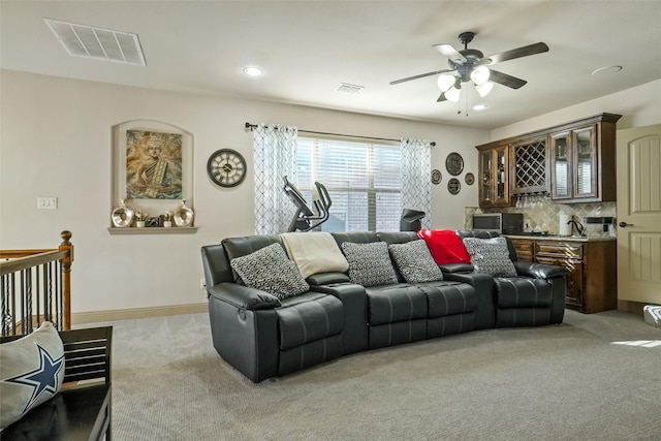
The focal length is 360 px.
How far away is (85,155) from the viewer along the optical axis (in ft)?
12.6

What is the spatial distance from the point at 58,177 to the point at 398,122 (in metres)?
4.29

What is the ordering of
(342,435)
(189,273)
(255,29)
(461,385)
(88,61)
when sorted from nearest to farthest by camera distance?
(342,435) → (461,385) → (255,29) → (88,61) → (189,273)

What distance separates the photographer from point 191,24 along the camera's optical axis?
8.98 ft

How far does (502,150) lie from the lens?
5.54 m

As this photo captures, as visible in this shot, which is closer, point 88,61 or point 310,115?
point 88,61

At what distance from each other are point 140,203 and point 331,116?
8.61ft

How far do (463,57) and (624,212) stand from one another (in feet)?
9.30

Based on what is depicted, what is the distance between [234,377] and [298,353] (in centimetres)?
45

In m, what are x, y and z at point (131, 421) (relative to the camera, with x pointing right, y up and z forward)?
(-1.02, -1.04, 1.86)

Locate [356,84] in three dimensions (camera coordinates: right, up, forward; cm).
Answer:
(29, 151, 400)

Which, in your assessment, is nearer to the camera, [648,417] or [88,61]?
[648,417]

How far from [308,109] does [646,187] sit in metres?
4.00

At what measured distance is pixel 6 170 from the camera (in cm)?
357

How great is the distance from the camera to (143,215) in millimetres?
4027

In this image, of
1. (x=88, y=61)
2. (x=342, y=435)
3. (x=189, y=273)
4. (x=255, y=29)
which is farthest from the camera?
(x=189, y=273)

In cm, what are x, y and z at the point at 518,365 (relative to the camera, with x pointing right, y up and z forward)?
(132, -101, 253)

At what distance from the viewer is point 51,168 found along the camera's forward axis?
3711 mm

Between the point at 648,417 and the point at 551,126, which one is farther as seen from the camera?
the point at 551,126

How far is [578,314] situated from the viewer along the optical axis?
13.0 feet

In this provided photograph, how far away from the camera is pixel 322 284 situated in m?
2.98

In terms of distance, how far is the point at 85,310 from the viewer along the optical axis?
3.79 metres

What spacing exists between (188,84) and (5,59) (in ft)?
5.15
